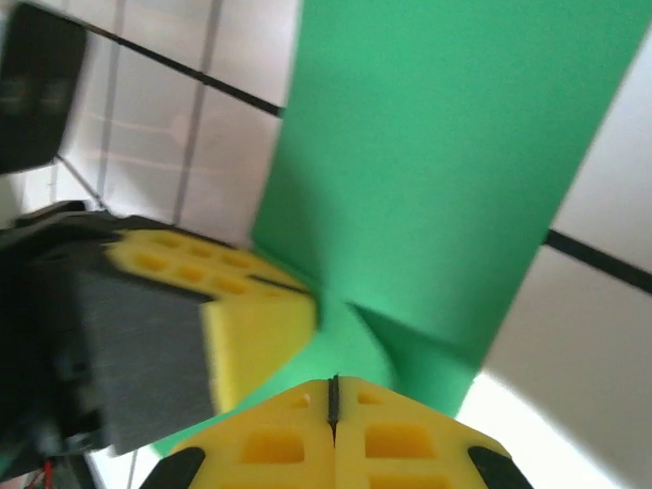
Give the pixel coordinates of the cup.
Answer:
Cup not found
Is pixel 145,164 nearer to the camera than pixel 555,406, or the other way round?
Answer:
pixel 555,406
paper visible?
Answer:
Yes
Need the camera-distance difference: pixel 58,296 minus pixel 605,211. Report lengths in mm. No need to be exact. Leave out the unit.
Answer:
26
